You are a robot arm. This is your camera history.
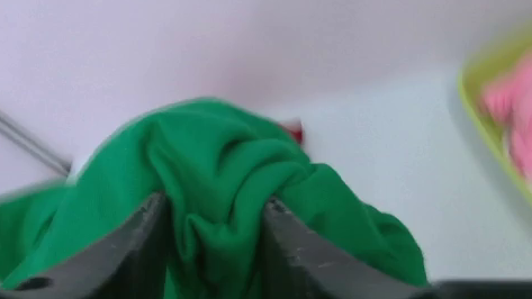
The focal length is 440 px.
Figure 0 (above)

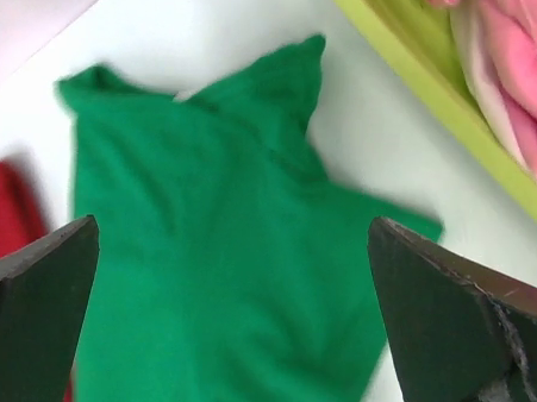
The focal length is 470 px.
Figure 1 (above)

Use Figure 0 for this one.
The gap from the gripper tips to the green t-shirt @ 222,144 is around 0.020 meters.
